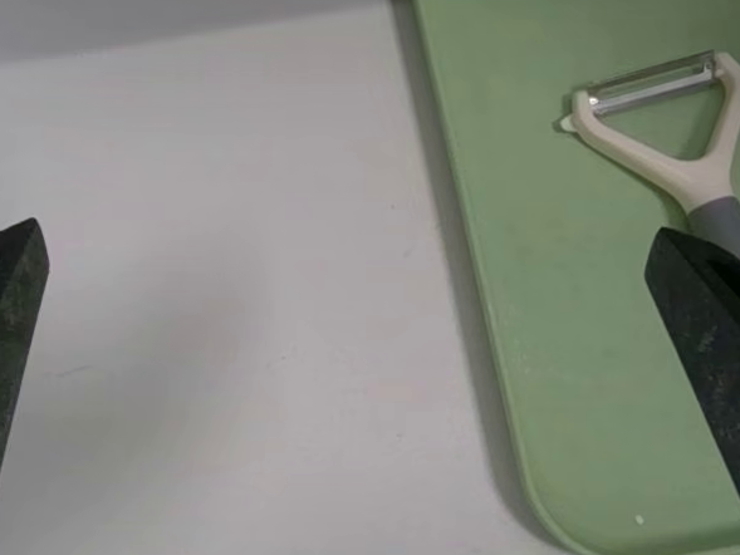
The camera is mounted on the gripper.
How far off is the spot at <647, 366> from the spot at <437, 457>, in centimeters? Reply in plain English. ~8.1 centimetres
Give me the range from the camera to the spot at <112, 533>. Use centimeters. Reply in plain English. Estimated at 26.8 centimetres.
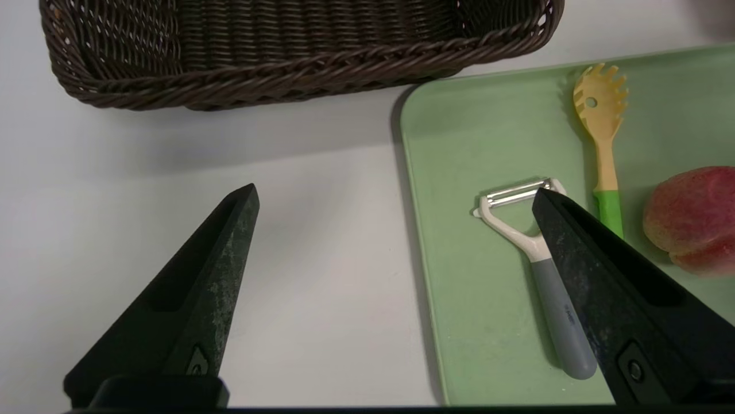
How far off is the spot at <499, 231> from the spot at <548, 313>, in centimeters? Reply in plain English. ~6.7 centimetres
Give me the range from the camera to the spot at <368, 172>. Use centimeters. Reply in plain English. Estimated at 29.8 centimetres.
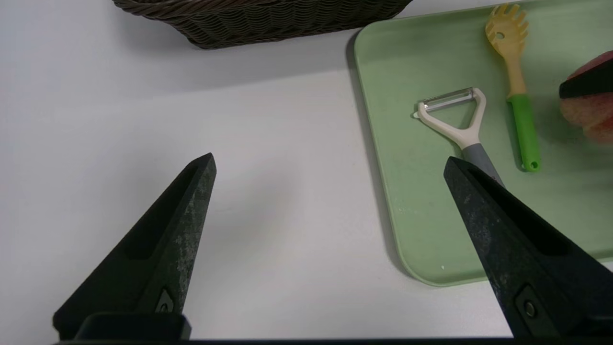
How far off is the spot at <551, 210> from the spot at <573, 279>, in centimeters? Reply in plain English. ~26.5 centimetres
Give me the range from the camera to the spot at <483, 94>. Use centimeters. Reply in plain English. Estimated at 31.0 centimetres.
